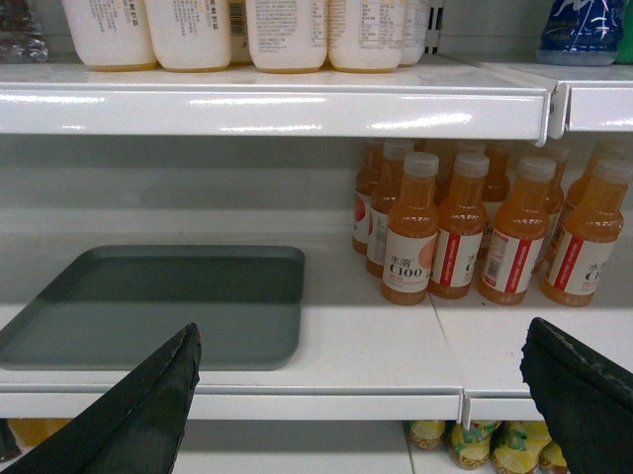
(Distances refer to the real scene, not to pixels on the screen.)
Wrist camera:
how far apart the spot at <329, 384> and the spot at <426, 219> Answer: 222 mm.
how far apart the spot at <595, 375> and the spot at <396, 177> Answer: 456 mm.
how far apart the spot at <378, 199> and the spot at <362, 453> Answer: 413 mm.
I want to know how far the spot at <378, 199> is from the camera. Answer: 539 mm.
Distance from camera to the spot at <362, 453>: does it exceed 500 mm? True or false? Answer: True.
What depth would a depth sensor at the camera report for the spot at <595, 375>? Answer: 77 mm.
